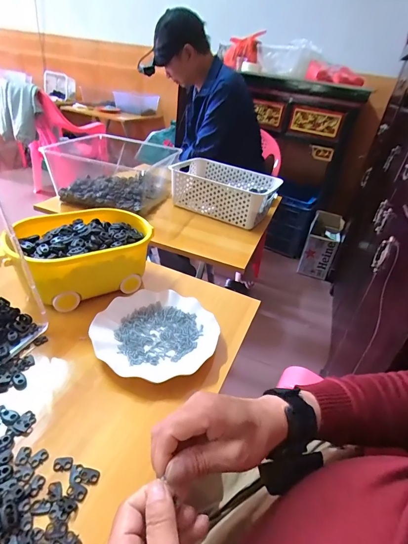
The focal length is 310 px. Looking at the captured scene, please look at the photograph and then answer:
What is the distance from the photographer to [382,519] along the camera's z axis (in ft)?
0.743

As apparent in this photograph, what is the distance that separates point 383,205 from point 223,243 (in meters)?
0.656

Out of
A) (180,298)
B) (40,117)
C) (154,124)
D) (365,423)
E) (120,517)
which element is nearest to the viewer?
(120,517)

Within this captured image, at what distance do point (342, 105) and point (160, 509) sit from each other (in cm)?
174.9

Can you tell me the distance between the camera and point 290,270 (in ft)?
5.532

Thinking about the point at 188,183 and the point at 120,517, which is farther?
the point at 188,183

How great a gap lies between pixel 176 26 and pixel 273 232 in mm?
1082

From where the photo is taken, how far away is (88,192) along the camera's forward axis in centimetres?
85.3

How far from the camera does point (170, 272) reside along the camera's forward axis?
2.103 feet

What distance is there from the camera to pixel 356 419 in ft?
1.139

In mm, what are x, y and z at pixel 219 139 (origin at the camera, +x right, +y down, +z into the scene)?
(63, -552, 1274)

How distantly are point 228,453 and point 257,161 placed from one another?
138.6 centimetres

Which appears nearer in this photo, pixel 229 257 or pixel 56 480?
pixel 56 480

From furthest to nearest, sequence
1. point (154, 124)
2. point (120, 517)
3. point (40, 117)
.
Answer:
point (154, 124) > point (40, 117) > point (120, 517)

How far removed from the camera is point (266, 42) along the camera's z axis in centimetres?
176.5

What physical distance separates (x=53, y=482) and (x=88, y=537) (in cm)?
6.3

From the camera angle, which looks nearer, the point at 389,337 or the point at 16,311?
the point at 16,311

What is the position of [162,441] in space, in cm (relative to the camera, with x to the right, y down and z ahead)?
(-3.6, 14.7, 26.5)

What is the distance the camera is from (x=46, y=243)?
1.634 feet

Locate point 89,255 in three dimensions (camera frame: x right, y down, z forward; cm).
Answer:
(-17.6, -2.5, 47.0)

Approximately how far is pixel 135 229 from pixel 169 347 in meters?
0.262

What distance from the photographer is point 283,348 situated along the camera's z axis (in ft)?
4.009

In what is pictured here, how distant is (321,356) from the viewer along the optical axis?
1.233 metres
